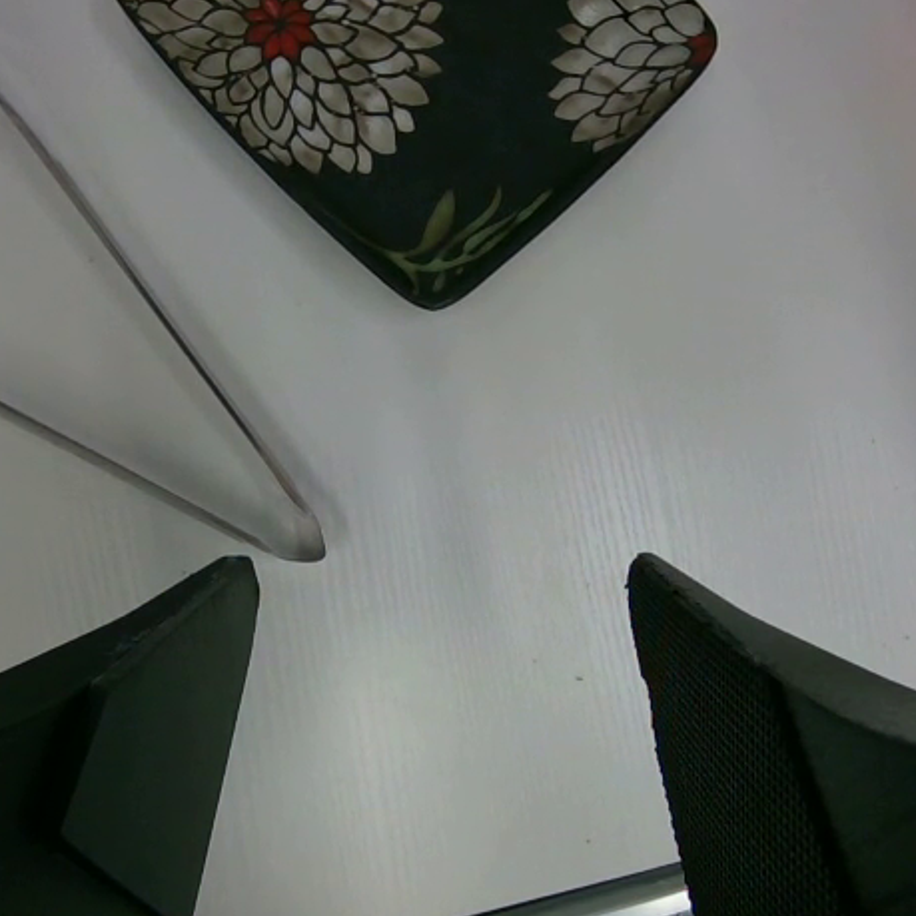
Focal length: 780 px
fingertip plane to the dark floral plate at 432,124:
25.1 cm
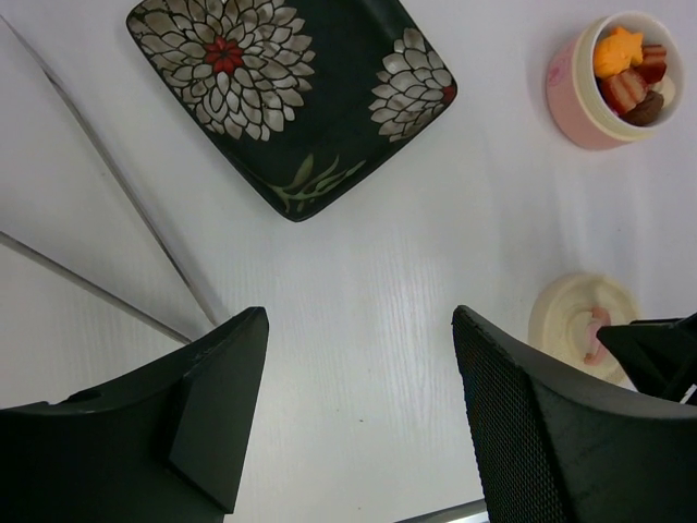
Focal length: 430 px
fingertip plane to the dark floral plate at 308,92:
24.3 cm
